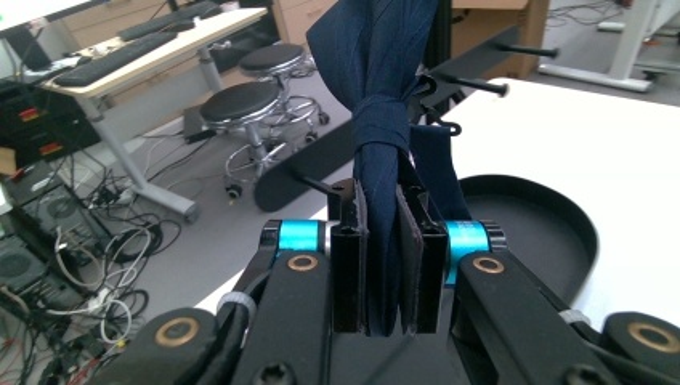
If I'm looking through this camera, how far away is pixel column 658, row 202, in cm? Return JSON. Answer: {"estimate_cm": 35.0}
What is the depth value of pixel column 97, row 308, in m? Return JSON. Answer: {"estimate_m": 1.163}
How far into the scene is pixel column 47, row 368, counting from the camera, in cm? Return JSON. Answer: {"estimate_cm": 105.8}
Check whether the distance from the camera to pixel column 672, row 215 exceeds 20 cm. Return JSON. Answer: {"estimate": true}
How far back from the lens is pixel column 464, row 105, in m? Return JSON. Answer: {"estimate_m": 0.563}
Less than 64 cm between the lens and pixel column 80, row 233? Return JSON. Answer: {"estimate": false}
